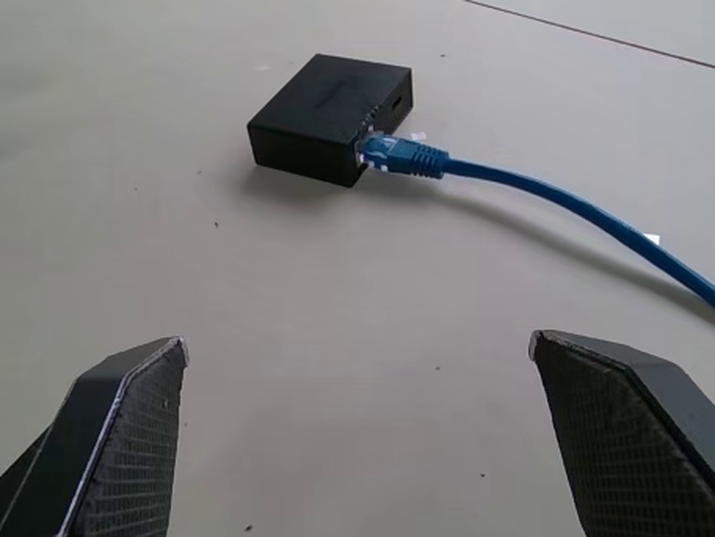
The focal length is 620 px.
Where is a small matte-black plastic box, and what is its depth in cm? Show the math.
Location: (306, 132)
Edges: (270, 100), (393, 131)
Apparent size = √((393 − 270)² + (131 − 100)²) = 127 px
Real size ≈ 5.0 cm
Depth = focal length × real size / apparent size = 620 × 5.0 / 127 = 24.4 cm
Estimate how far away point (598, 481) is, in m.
0.080
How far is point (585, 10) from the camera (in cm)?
27.9
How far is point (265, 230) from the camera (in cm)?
21.9
